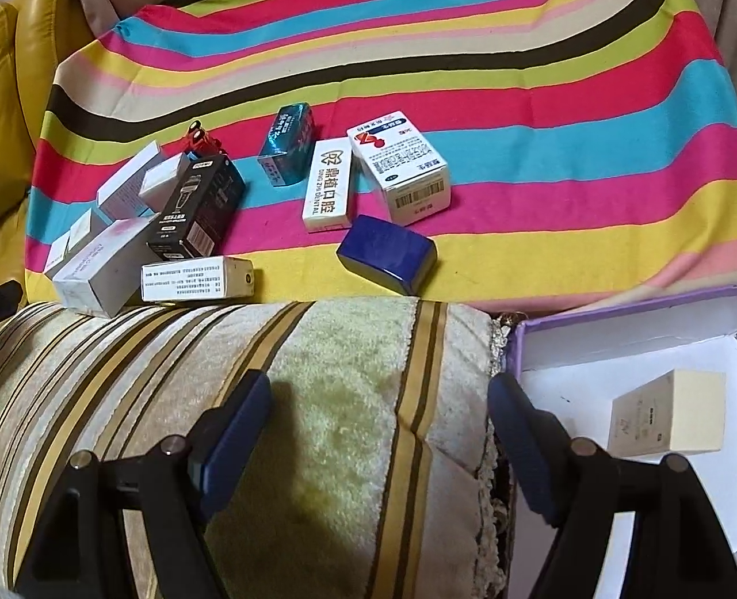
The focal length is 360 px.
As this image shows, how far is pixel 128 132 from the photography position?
39.3 centimetres

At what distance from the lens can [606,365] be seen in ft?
0.81

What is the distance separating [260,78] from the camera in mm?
373

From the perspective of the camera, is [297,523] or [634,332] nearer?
[297,523]

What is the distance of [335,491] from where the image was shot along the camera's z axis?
0.10 metres

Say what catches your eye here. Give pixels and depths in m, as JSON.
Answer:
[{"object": "teal box", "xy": [289, 143], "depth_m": 0.237}, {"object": "long white dental-brand carton", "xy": [330, 186], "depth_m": 0.227}, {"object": "long white printed carton", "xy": [197, 278], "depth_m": 0.190}, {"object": "dark blue glossy box", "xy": [388, 254], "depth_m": 0.188}, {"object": "black tall carton", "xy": [199, 206], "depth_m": 0.218}]

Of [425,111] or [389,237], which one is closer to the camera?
[389,237]

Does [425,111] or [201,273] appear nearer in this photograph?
[201,273]

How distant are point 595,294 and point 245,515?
0.659ft

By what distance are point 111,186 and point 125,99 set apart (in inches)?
11.38

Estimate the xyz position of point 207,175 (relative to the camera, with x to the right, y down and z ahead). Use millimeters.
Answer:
(-118, -89, 229)

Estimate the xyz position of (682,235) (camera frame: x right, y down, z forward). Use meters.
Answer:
(0.194, -0.037, 0.153)

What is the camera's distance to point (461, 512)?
10.7 centimetres

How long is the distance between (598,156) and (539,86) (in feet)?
0.36

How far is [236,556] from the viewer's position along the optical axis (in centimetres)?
8.1

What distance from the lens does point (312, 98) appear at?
12.53 inches

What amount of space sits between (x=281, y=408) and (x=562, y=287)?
0.16m

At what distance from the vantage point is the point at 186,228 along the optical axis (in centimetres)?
20.8
